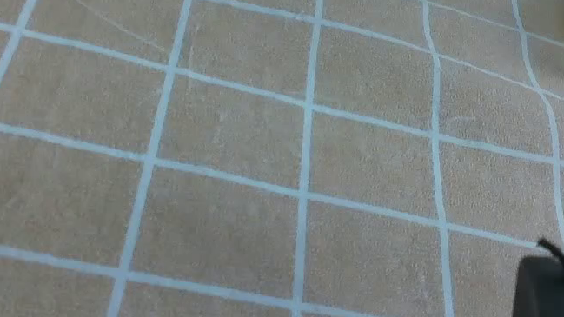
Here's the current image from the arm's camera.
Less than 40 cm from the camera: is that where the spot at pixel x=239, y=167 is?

Yep

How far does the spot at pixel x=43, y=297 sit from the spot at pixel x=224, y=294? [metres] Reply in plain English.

The distance separating the spot at pixel x=224, y=294 and the spot at pixel x=43, y=297 is roughly 0.046 m.

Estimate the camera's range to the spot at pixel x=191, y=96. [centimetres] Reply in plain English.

The distance from the camera to the spot at pixel x=191, y=96 is 25.6 cm.

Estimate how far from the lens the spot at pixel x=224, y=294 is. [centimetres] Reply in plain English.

In camera coordinates, the spot at pixel x=224, y=294 has a depth of 21.8 cm.

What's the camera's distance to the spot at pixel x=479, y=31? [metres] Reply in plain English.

The distance from the camera to the spot at pixel x=479, y=31 is 0.327 m.

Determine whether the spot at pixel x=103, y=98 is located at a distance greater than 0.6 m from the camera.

Nope

